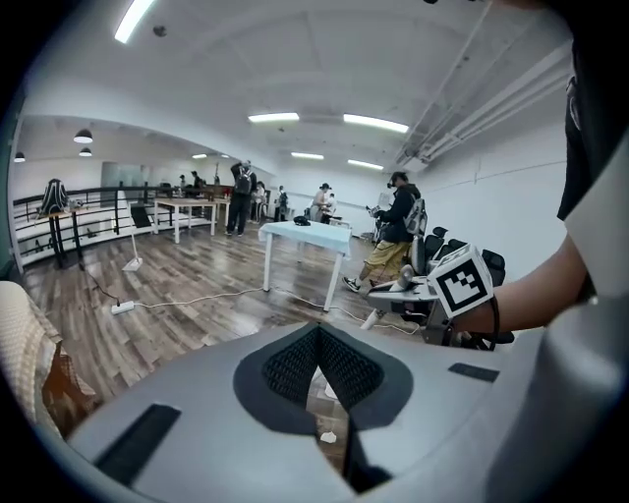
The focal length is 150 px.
depth reading for point x=344, y=167 (metres):
5.61
point x=391, y=146 depth (from camera) (metres):
3.76
point x=342, y=305 distance from lens (metres):
1.63
measured distance point x=342, y=305 to point x=344, y=167 (metres):
5.73
line length point x=185, y=289 to point x=348, y=248 (metres):
1.67
closer: point x=348, y=248 or point x=273, y=269:
point x=348, y=248
Euclidean distance point x=273, y=269 to point x=206, y=294 (metres):
1.00
